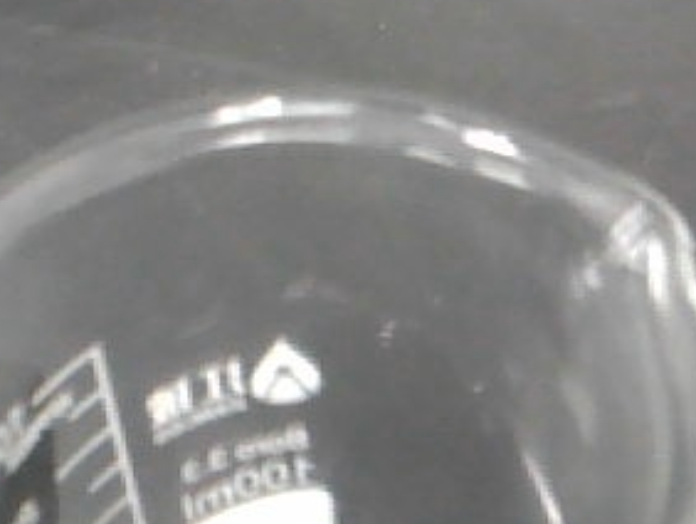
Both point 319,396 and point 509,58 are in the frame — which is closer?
point 319,396

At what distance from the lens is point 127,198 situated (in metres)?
0.108

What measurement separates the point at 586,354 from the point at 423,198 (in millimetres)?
21

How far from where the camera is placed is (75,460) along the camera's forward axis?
0.113 metres

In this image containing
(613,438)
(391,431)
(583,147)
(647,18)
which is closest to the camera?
(613,438)

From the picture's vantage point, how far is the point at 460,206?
4.66 inches

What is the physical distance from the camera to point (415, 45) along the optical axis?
235 millimetres

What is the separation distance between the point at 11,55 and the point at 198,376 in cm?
13.8

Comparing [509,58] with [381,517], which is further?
[509,58]

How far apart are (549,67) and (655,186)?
0.123ft

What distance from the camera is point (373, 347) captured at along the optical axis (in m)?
0.123

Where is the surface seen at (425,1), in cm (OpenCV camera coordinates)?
(1.6, -5.3, 24.6)

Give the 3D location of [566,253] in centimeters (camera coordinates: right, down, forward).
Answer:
(2.1, -0.1, 11.6)

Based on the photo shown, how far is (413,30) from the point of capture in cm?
23.9

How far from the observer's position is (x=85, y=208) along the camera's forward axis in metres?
0.108

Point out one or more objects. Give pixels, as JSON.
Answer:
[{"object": "beaker", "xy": [260, 431]}]

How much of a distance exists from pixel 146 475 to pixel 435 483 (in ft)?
0.093

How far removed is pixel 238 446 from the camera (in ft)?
0.413
